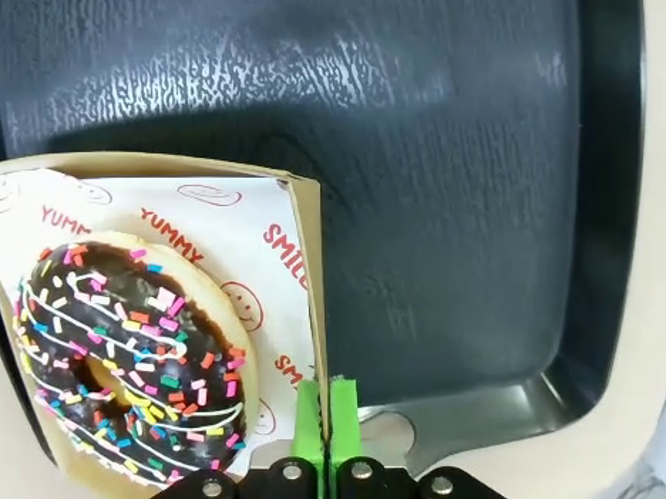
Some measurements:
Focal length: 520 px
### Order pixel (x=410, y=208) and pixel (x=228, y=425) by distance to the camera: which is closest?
pixel (x=228, y=425)

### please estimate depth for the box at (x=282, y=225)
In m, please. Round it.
roughly 0.13 metres

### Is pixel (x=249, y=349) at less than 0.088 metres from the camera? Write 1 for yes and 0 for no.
0

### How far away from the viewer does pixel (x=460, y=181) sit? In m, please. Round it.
roughly 0.21 metres

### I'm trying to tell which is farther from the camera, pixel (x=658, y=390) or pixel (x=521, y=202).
pixel (x=658, y=390)

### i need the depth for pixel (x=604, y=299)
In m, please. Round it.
roughly 0.22 metres

